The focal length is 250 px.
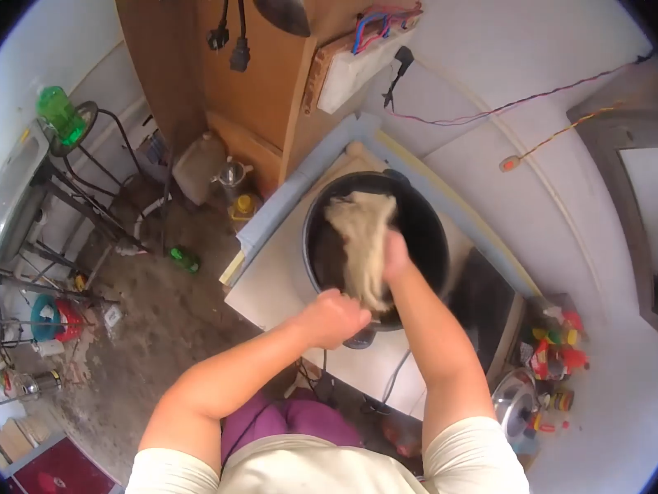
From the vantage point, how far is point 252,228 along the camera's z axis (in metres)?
0.51

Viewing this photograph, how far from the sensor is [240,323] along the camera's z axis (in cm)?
110.2

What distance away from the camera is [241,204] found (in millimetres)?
863

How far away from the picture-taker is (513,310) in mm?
729

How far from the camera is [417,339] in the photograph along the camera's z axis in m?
0.34

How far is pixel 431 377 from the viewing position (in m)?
0.29

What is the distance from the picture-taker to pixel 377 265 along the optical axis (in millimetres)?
388

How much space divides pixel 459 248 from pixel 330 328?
517mm

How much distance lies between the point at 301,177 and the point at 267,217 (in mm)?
125

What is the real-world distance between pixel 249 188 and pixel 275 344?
768mm

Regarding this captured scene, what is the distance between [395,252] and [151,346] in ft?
3.91

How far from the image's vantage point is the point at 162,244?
1.04 meters

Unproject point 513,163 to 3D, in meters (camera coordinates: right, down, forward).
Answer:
(0.421, -0.197, 0.444)

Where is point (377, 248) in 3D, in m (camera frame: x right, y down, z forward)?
(0.075, 0.003, 0.387)

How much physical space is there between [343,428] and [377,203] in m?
0.51

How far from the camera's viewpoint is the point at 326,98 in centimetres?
28.6

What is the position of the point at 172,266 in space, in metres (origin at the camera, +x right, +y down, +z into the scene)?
(-0.767, 0.086, 1.072)
